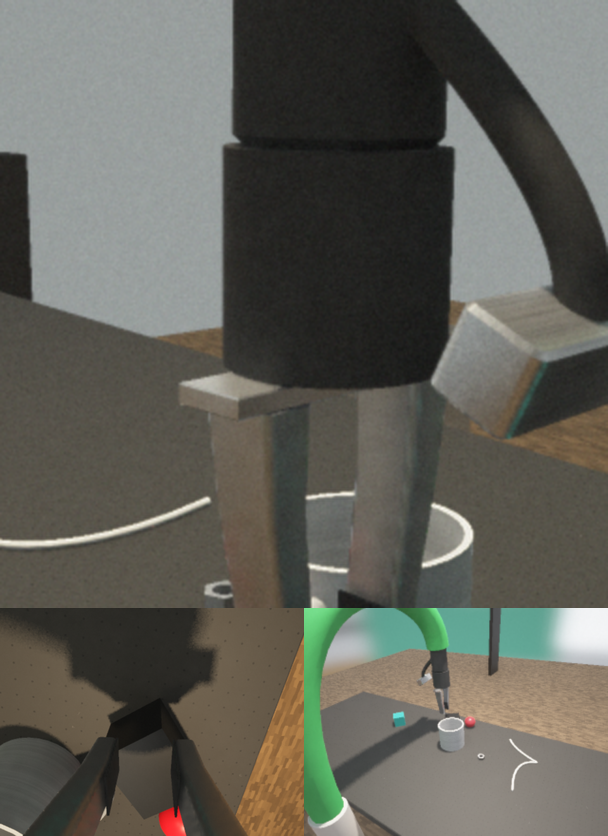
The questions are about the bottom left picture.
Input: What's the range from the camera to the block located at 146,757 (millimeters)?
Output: approximately 154 mm
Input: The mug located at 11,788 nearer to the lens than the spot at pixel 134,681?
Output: yes
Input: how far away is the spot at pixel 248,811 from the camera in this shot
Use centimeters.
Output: approximately 144.9 cm
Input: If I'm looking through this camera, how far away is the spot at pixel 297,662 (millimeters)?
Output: approximately 1080 mm
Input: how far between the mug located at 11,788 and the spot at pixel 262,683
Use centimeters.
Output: approximately 18.6 cm
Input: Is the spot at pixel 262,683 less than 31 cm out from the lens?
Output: yes
